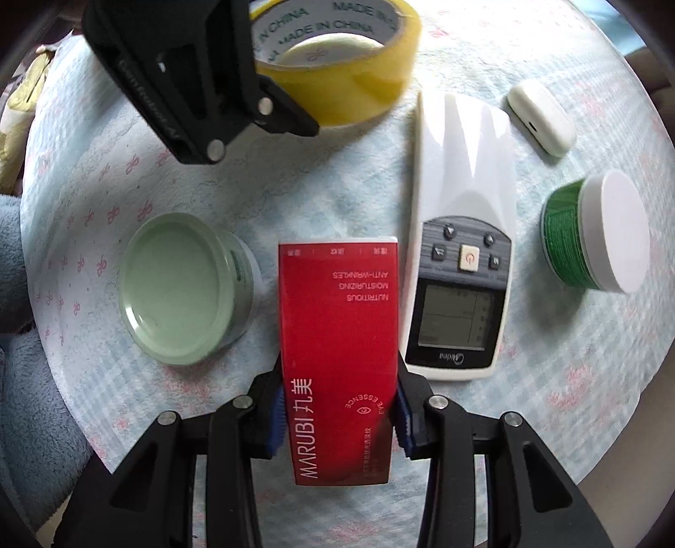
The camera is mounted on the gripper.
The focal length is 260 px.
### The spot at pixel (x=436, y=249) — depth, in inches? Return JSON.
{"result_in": 4.4}

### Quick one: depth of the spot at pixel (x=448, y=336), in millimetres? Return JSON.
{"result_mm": 113}

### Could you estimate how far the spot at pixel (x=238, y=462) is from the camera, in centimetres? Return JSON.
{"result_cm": 5.2}

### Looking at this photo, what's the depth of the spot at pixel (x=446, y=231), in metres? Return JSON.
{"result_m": 0.109}

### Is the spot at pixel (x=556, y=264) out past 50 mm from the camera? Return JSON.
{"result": true}

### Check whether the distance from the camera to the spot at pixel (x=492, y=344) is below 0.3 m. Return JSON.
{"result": true}

